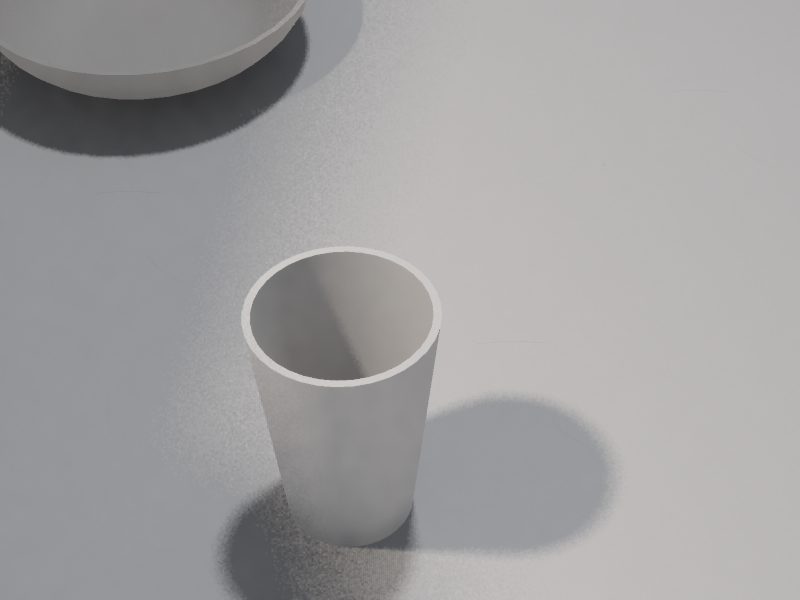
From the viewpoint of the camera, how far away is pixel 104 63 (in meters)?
0.865

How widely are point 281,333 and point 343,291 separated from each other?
2.8 cm

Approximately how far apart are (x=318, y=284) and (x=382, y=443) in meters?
0.067

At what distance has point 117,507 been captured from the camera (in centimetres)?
65.6

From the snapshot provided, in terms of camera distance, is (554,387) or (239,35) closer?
(554,387)

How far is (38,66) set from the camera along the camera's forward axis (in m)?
0.800

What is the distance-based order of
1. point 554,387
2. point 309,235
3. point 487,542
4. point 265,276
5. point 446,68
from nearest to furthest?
point 265,276
point 487,542
point 554,387
point 309,235
point 446,68

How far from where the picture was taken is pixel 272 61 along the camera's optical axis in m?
0.872

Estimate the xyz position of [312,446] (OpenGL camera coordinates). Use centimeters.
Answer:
(-3.2, -5.3, -59.2)

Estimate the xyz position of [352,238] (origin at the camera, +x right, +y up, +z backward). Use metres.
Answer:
(-0.022, 0.029, -0.770)

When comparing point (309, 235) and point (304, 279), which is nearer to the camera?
point (304, 279)

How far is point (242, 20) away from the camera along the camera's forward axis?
2.922 ft

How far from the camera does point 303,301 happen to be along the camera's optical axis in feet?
2.033

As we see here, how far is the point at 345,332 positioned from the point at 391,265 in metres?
0.041

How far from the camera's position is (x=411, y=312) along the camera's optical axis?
2.009 ft

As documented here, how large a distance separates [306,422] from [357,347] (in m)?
0.065

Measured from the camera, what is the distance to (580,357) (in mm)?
713
